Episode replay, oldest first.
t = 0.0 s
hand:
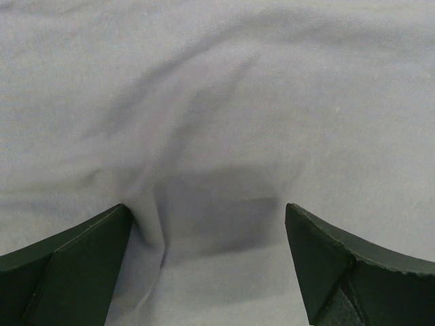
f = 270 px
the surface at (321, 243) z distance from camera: 3.8 inches
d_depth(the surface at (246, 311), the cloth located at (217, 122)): 0.9 inches
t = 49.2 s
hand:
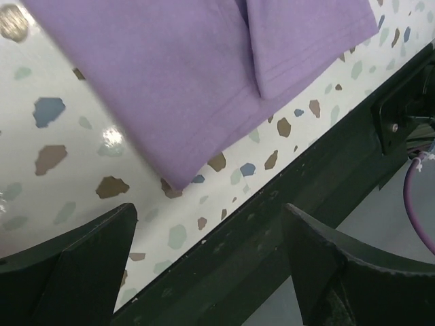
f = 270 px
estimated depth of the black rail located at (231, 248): 9.1 inches
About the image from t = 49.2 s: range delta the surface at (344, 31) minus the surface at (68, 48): 3.8 inches
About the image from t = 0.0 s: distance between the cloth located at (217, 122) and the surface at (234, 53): 1.5 inches
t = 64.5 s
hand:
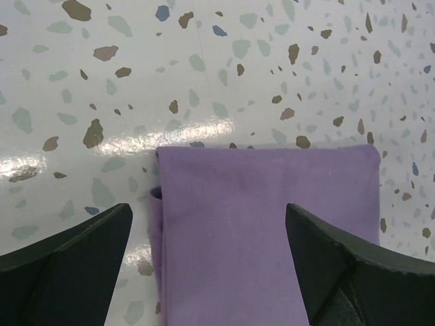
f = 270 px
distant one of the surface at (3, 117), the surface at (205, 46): the surface at (205, 46)
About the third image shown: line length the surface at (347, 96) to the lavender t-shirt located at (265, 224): 7.7 inches
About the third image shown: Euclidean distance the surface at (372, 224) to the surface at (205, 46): 11.9 inches
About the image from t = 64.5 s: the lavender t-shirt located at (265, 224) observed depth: 10.7 inches
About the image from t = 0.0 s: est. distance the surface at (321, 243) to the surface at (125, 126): 4.4 inches
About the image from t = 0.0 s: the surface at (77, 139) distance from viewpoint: 5.6 inches
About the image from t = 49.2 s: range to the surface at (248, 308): 10.2 inches
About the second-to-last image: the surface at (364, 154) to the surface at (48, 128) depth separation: 6.1 inches
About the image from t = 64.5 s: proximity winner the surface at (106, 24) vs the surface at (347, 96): the surface at (106, 24)
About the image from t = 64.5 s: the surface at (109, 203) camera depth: 8.9 inches
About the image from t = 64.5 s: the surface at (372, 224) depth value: 13.6 inches
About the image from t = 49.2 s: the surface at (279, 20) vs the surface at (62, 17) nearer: the surface at (62, 17)
